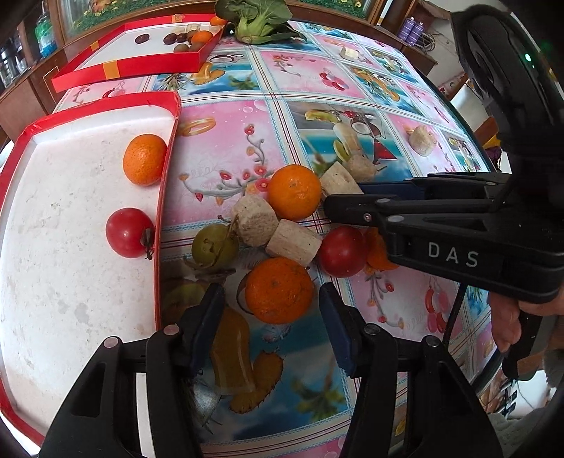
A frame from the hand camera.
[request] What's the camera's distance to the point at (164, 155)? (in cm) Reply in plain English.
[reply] The range from the camera to the point at (164, 155) is 12.3 cm.
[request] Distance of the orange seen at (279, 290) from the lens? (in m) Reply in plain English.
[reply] The camera sees the orange seen at (279, 290) at a depth of 0.102 m.
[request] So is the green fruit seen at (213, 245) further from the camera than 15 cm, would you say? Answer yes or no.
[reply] no
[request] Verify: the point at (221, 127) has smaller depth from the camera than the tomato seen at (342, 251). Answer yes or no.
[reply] no
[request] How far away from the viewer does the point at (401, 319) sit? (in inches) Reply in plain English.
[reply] Seen from the camera, the point at (401, 319) lies at a depth of 5.3 in.
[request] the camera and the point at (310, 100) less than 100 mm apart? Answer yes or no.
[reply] no
